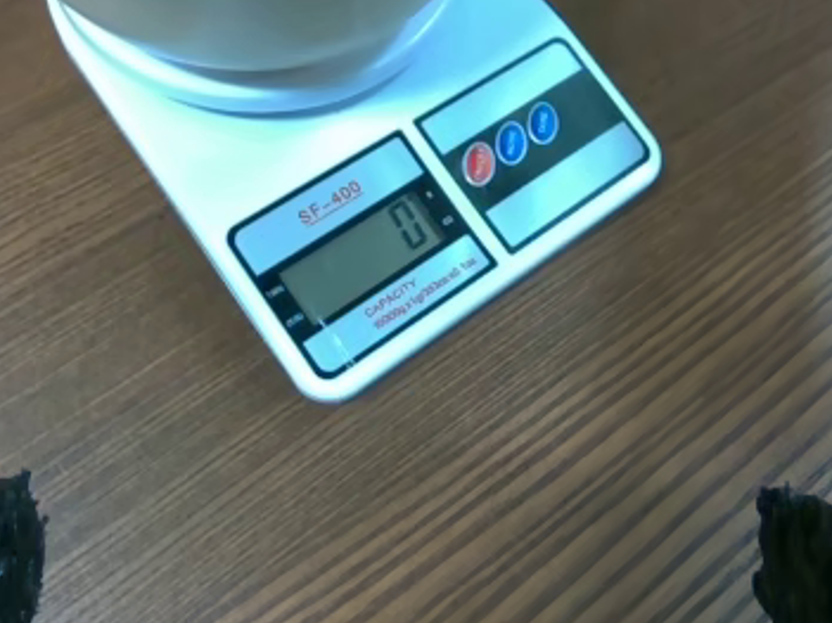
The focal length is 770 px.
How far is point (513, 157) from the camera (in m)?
0.26
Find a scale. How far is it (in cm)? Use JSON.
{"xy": [375, 207], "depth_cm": 24.6}
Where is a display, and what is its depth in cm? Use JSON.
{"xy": [349, 266], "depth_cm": 24.0}
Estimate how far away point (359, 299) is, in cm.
23.7
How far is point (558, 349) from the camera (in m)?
0.26
